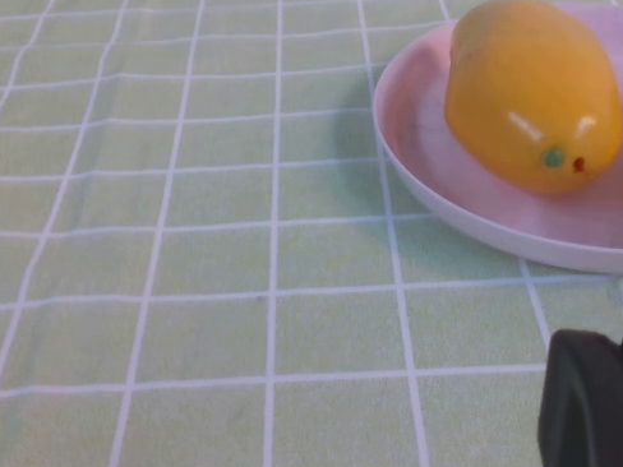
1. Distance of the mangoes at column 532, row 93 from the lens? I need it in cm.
28.8 cm
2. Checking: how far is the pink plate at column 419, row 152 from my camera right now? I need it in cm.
35.2 cm
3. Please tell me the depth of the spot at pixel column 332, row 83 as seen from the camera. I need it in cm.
40.6 cm
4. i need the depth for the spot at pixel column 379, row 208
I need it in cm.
33.0 cm
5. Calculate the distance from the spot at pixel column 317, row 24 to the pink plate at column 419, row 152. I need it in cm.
14.2 cm
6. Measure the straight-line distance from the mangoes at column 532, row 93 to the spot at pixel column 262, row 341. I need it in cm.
13.6 cm
